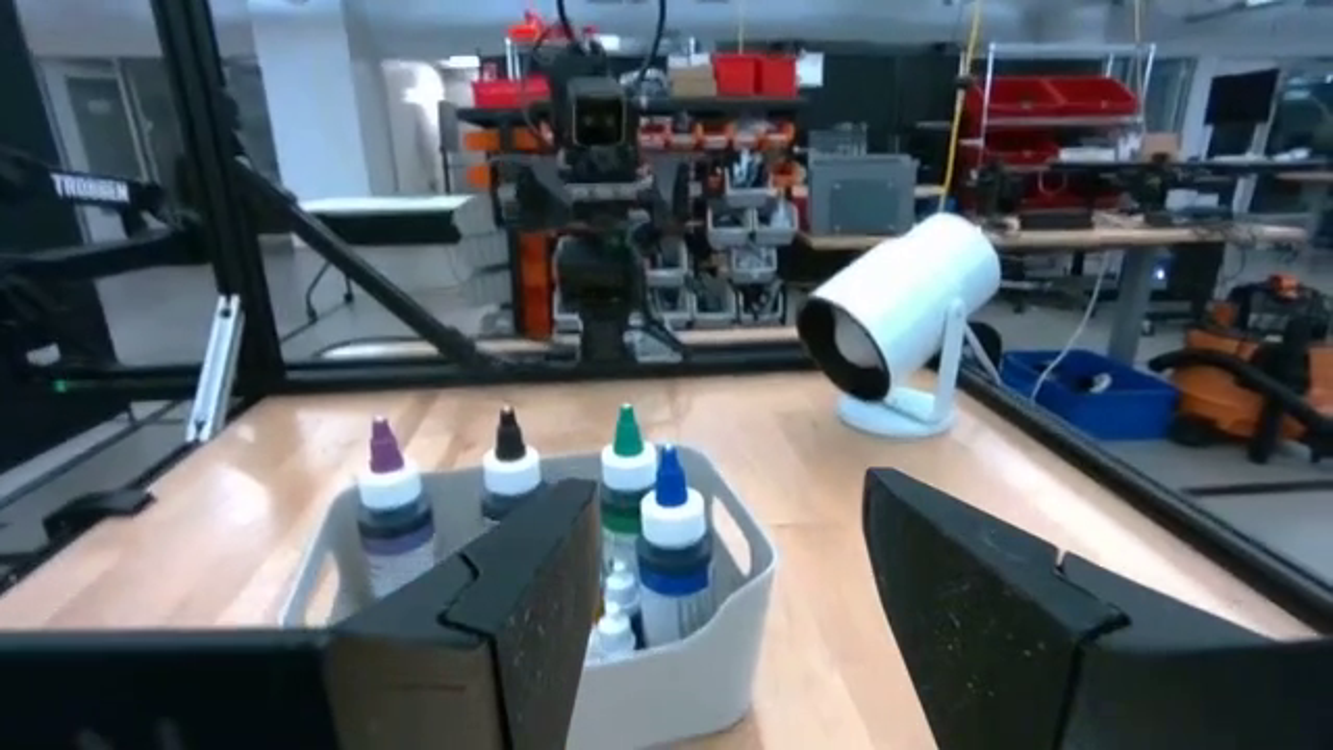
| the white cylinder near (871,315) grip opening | 3.9 inches. |
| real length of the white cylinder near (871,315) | 6.9 inches. |
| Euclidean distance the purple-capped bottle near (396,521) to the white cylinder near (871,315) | 15.0 inches. |
